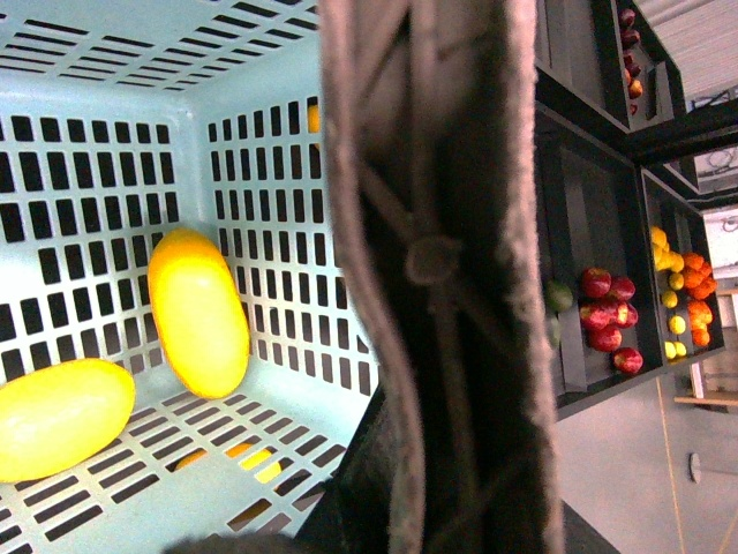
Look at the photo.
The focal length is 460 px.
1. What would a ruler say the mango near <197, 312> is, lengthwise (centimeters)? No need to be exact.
11 cm
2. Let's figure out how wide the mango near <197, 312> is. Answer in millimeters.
54 mm
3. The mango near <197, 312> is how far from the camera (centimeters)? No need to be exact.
28 cm
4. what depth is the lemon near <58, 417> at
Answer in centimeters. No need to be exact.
24 cm
